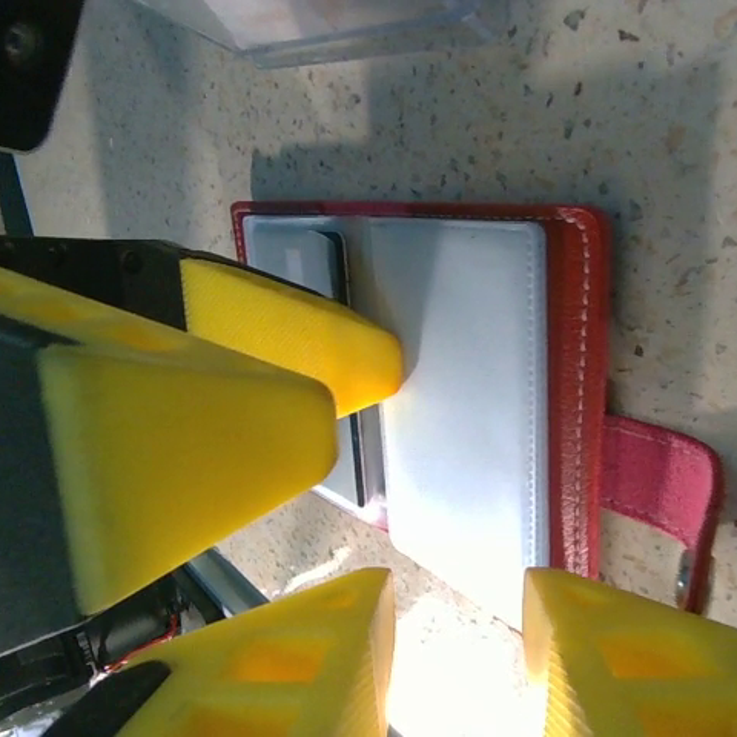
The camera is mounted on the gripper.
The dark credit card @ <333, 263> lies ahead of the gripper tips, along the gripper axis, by 9.4 cm.
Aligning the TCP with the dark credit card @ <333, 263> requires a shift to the left.
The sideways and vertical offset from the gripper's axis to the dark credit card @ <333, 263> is 3.4 cm left and 2.6 cm up.
